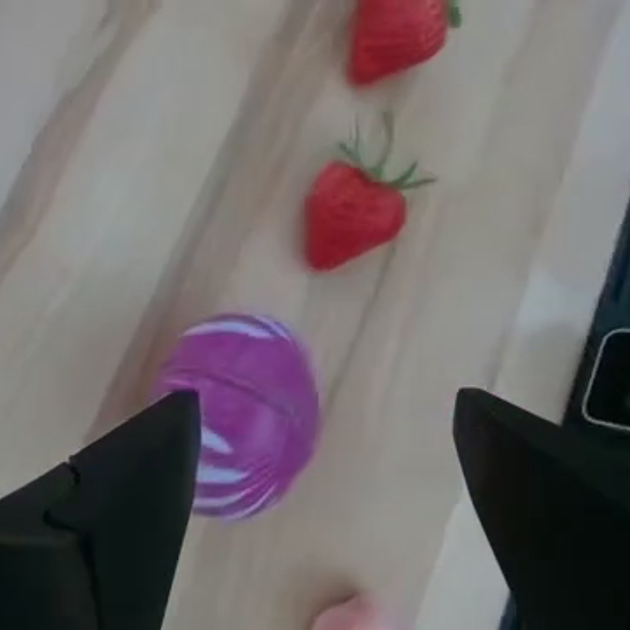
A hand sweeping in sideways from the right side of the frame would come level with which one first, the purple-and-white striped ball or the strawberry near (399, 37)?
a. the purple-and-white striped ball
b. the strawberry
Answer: b
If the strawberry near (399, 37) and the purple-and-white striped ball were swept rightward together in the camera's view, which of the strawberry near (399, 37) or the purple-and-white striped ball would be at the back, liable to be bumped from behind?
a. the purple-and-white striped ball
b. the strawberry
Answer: a
